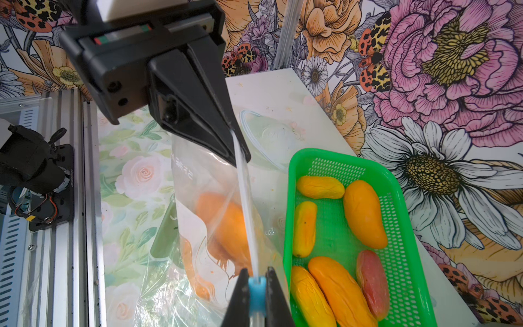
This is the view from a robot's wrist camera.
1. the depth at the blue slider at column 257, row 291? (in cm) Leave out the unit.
8.1
